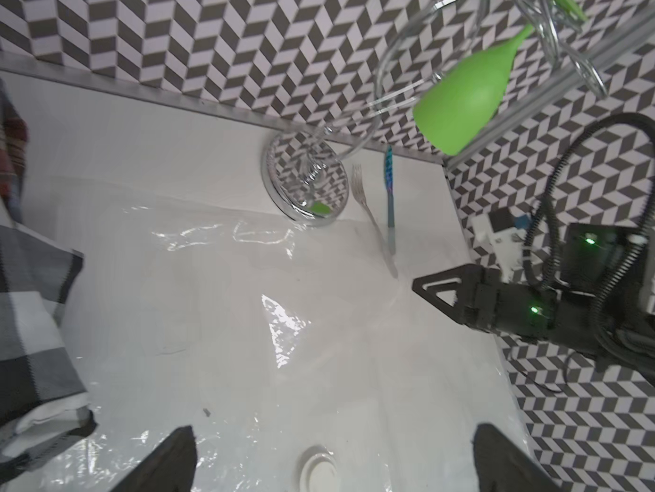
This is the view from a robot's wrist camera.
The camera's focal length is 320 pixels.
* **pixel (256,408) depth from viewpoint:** 14.6 inches
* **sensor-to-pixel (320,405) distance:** 16.8 inches
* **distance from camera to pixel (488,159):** 29.4 inches
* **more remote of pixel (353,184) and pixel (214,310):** Pixel (353,184)
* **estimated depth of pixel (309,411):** 16.3 inches
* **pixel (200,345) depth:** 13.8 inches
